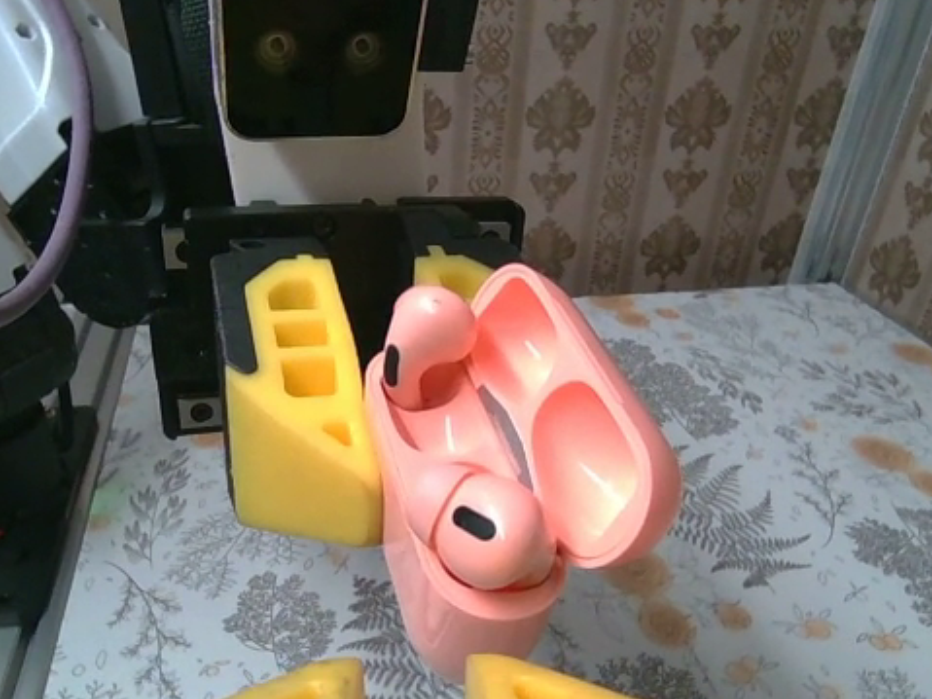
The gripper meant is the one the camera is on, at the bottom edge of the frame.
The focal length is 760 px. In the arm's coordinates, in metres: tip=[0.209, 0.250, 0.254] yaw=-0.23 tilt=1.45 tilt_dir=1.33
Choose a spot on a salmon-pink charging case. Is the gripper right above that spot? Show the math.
Salmon-pink charging case: at (479, 588)
Spot straight below the gripper: below the image
Error right in the image: about 0.009 m
Error up in the image: about 0.019 m
Image right, in the arm's axes = (cos(yaw), sin(yaw)) = (cos(-0.23), sin(-0.23)) = (0.974, -0.228)
Image up, in the arm's axes = (-sin(yaw), cos(yaw)) = (0.228, 0.974)
Move = error right * image right + error up * image up = 0.009 * (0.974, -0.228) + 0.019 * (0.228, 0.974) = (0.013, 0.016) m
Goal = tip + move = (0.209, 0.250) + (0.013, 0.016) = (0.222, 0.266) m
Distance to move = sqrt(0.013^2 + 0.016^2) = 0.021 m
Lined up (within 0.02 m)? 0.021 >= 0.02, so no
